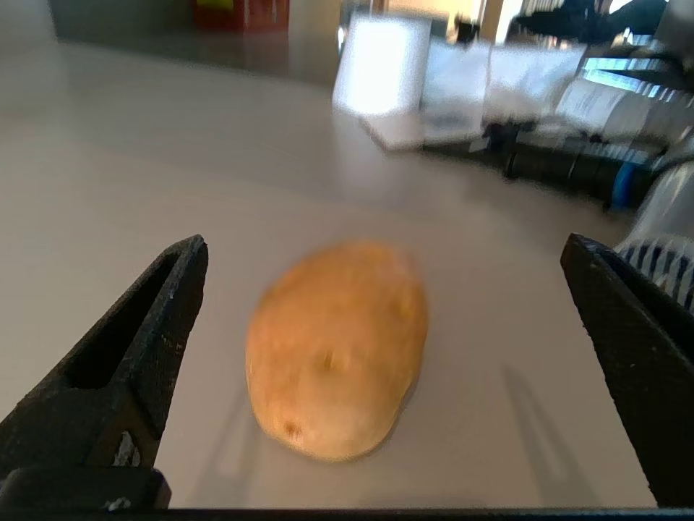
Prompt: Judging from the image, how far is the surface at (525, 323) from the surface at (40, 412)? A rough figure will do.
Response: 8 inches

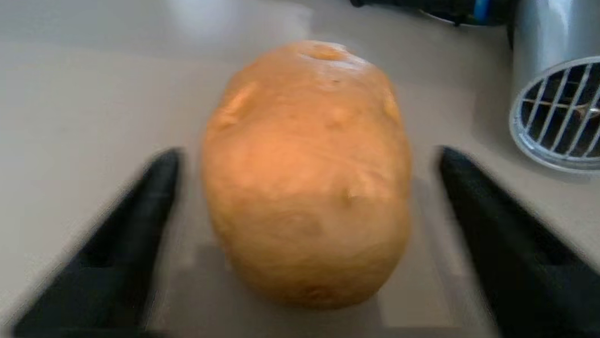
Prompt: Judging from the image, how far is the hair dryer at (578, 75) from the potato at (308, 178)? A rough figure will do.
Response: 5 inches

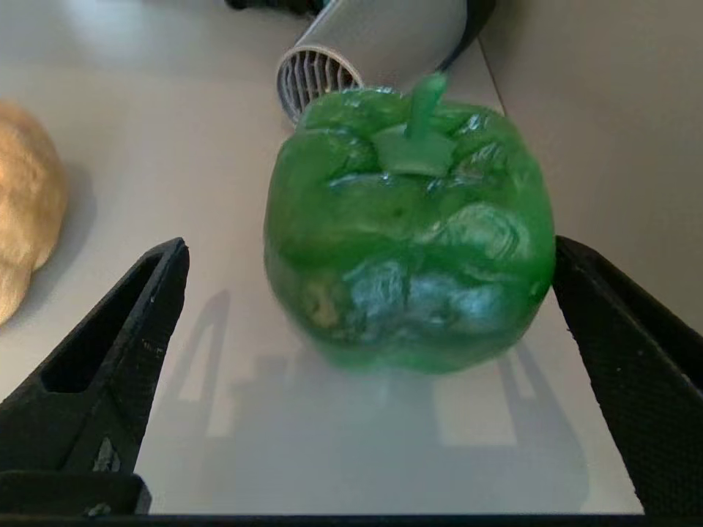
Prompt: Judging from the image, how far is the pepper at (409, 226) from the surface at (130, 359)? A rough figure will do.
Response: 2 inches

